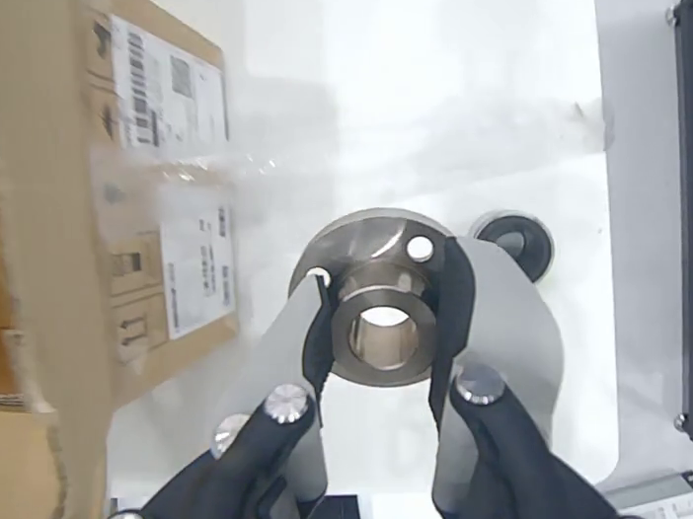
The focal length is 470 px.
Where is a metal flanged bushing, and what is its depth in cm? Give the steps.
Position in the image: (377, 259)
Endpoints: (355, 382), (375, 209)
Apparent size = √((375 − 355)² + (382 − 209)²) = 174 px
Real size ≈ 4.8 cm
Depth = focal length × real size / apparent size = 470 × 4.8 / 174 = 13.0 cm
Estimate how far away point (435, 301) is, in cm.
12.3
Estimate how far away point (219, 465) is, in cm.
7.6
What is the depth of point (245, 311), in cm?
40.8
